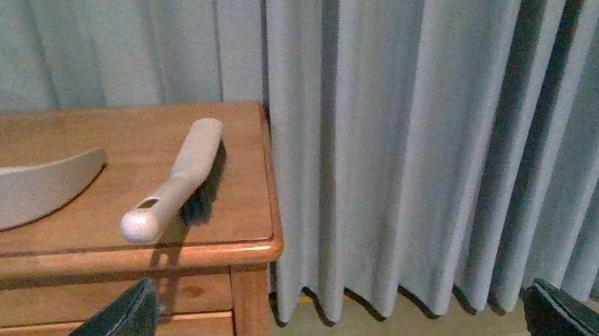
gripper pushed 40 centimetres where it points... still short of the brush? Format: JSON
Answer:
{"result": false}
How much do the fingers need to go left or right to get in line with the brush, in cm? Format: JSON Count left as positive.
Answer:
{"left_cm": 11.1}
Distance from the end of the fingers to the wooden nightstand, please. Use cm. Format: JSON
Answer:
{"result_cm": 42.4}
